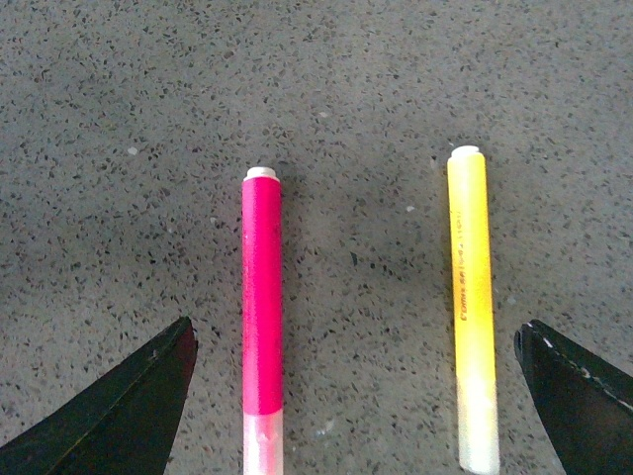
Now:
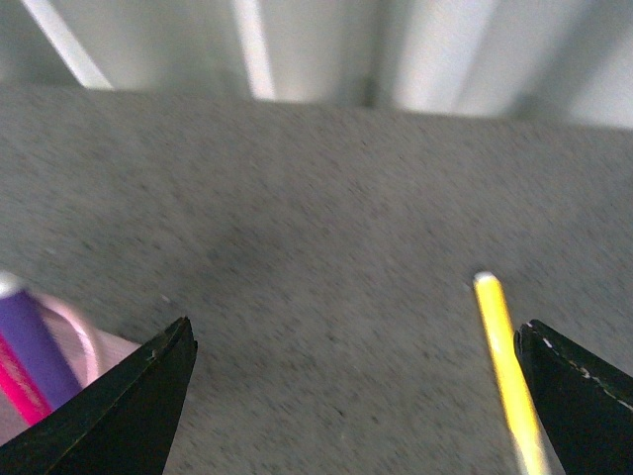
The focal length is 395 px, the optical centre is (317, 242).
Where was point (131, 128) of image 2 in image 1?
out of view
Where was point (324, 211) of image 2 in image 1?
[218, 20]
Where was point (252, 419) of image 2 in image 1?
[67, 337]
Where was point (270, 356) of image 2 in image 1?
[103, 246]
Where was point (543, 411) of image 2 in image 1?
on the gripper
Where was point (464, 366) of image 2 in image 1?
[402, 281]
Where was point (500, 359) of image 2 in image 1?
[458, 275]
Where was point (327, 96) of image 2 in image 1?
out of view
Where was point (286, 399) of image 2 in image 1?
[122, 311]
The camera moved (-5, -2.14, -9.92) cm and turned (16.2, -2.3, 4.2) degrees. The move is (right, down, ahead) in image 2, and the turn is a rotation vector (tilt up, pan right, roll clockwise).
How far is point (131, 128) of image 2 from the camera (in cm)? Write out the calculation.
Match in image 1: out of view, so can't triangulate
Estimated depth ≈ 34.7 cm
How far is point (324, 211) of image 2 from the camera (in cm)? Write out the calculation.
Match in image 1: (218, 20)
Lens distortion: small
With the camera's turn undone = (218, 20) rotated by (-16.2, 2.3, -4.2) degrees = (234, 157)
Parallax in x = 234 - 324 = -90 px
Pixels from centre = 234 - 317 = -83 px
Depth = (focal length * move right - pixels from centre * move ahead) / parallax = (395 * (-5) - (-83) * (-9.92)) / (-90) = (-1975 - 823.36) / (-90) = -2798.36 / (-90) = 31.1 cm
